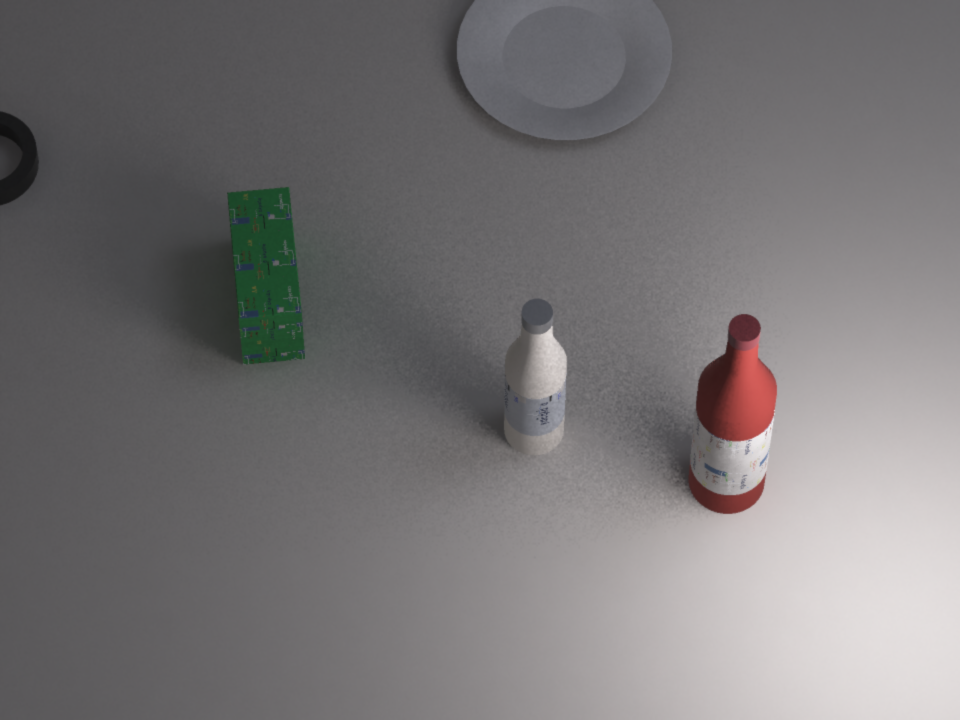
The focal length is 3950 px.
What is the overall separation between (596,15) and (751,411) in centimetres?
63.5

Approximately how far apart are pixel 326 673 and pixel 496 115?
65.7 centimetres

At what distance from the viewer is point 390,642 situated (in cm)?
384.9

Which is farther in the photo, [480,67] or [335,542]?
[480,67]

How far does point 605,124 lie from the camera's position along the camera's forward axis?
4.132 m

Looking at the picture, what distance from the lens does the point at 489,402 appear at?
398.3cm

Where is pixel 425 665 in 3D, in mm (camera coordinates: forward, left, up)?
(3837, 53, -297)

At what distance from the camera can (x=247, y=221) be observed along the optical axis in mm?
3979

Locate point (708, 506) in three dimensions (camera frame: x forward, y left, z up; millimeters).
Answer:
(3918, -226, -145)

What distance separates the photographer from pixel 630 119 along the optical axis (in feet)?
13.556

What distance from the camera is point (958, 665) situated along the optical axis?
3838 mm

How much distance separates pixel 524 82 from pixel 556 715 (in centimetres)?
73.1

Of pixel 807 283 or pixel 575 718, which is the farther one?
pixel 807 283

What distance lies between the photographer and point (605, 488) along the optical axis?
12.908 feet

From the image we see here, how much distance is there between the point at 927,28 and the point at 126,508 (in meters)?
1.009

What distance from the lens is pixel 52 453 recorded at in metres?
3.953
